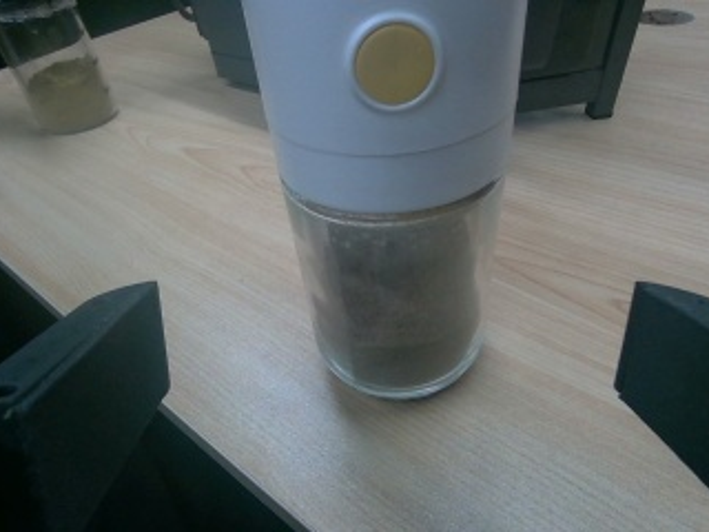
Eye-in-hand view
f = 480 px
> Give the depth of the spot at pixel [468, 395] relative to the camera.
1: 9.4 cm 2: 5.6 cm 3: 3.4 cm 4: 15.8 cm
4: 15.8 cm
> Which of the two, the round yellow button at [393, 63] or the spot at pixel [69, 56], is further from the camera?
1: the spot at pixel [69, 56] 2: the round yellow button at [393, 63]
1: the spot at pixel [69, 56]
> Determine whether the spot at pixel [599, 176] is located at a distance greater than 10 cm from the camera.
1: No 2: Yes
2: Yes
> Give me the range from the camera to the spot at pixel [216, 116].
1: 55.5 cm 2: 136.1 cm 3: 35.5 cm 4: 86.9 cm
3: 35.5 cm
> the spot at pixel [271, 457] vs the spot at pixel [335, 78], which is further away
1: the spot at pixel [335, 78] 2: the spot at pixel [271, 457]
2: the spot at pixel [271, 457]
